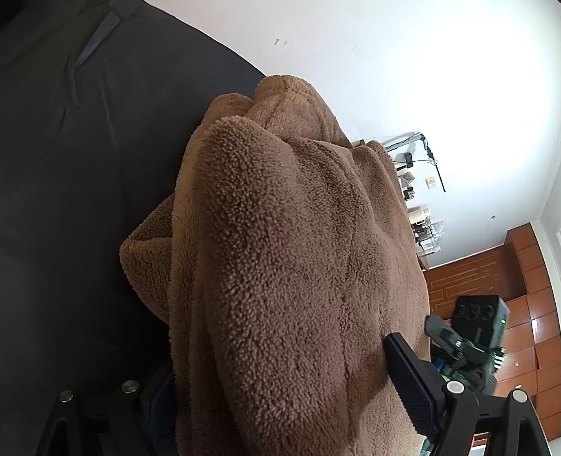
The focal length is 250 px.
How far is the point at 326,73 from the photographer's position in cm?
130.9

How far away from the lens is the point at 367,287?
9.2 cm

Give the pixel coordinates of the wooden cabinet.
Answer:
[535,304]

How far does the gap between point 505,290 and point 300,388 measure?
178.86 inches

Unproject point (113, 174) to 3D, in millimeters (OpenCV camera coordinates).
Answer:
(-84, -30, 106)

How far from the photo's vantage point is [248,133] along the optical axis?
2.83 inches

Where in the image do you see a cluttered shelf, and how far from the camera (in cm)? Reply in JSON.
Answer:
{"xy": [416, 217], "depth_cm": 235.7}

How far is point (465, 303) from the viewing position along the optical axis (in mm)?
212

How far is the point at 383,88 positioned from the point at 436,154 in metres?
0.826

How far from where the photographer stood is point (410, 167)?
6.050 ft

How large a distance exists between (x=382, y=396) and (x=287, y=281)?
0.069 meters

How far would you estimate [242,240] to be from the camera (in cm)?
6.4

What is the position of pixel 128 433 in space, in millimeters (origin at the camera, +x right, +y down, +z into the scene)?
(-42, 52, 41)

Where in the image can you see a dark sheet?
(44, 181)

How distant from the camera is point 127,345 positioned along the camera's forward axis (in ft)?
0.277

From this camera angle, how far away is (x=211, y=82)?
20.9 centimetres

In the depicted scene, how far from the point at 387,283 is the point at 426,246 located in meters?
3.214

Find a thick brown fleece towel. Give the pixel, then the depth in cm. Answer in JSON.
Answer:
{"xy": [289, 263], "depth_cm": 6.8}

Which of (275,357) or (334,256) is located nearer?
(275,357)

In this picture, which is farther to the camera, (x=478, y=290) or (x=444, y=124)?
(x=478, y=290)
